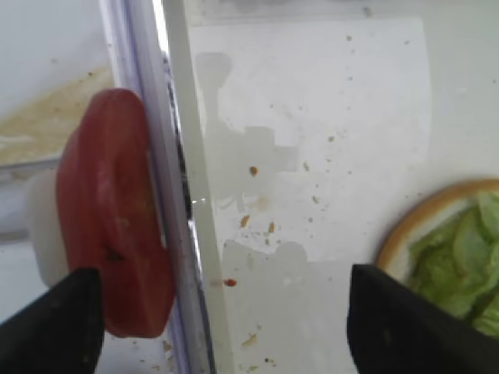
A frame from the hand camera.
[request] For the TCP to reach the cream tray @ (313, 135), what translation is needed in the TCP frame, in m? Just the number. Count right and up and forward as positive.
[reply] [0.040, 0.024, 0.089]
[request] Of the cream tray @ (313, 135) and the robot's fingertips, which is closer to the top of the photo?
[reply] the cream tray @ (313, 135)
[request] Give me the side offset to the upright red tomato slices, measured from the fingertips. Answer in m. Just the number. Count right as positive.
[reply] -0.035
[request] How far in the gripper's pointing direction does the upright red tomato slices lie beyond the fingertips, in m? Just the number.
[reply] 0.022
